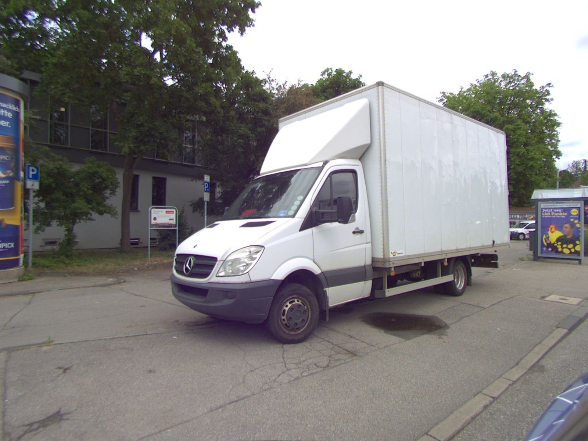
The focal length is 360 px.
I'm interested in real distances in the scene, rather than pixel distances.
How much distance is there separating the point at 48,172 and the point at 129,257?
3.75 m

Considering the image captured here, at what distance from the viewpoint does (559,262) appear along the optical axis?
13.4 m

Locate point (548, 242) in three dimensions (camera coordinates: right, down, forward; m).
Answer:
(9.54, 0.80, 14.22)

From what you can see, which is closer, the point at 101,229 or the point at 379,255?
the point at 379,255

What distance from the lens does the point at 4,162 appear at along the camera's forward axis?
23.7ft

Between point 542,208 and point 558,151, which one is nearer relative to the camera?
point 542,208

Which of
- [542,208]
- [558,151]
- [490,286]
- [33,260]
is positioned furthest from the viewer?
[558,151]

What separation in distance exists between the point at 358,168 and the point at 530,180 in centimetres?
4118

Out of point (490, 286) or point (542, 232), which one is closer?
point (490, 286)

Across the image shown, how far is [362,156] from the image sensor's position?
556 centimetres

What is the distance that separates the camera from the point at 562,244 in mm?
13940

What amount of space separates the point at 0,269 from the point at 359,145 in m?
7.45

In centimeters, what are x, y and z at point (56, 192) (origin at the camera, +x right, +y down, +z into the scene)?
(-755, -87, 1120)

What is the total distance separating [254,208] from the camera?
5.55 m

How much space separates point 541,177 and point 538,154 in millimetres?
3024

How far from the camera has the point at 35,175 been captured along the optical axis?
9924 mm

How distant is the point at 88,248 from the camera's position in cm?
1558

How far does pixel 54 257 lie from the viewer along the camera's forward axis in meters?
11.8

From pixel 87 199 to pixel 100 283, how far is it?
19.3 ft

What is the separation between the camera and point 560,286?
860 centimetres

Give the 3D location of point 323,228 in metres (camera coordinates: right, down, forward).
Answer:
(0.37, 0.09, 4.67)

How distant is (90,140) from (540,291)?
724 inches

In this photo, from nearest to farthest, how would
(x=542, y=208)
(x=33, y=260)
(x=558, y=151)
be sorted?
(x=33, y=260) < (x=542, y=208) < (x=558, y=151)
